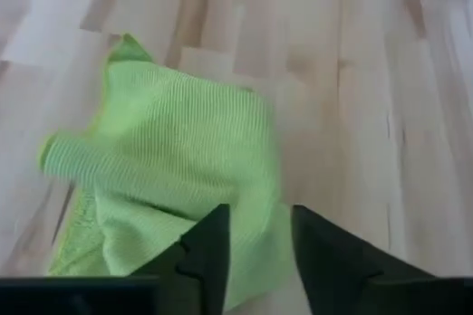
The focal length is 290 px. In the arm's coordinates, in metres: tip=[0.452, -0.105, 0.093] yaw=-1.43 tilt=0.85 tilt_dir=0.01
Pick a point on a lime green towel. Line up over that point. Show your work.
Lime green towel: pixel (174, 152)
Where the gripper would land: (248, 236)
Error right in the image ≈ -0.039 m
Error up in the image ≈ 0.051 m
Image right, in the arm's axes = (cos(yaw), sin(yaw)) = (cos(-1.43), sin(-1.43)) = (0.140, -0.990)
Image up, in the arm's axes = (-sin(yaw), cos(yaw)) = (0.990, 0.140)
Move = error right × image right + error up × image up = -0.039 × (0.140, -0.990) + 0.051 × (0.990, 0.140) = (0.045, 0.046) m
Goal = tip + move = (0.452, -0.105) + (0.045, 0.046) = (0.497, -0.059) m
Distance to move = √(0.045² + 0.046²) = 0.064 m
Already lined up (within 0.02 m)? 0.064 ≥ 0.02, so no
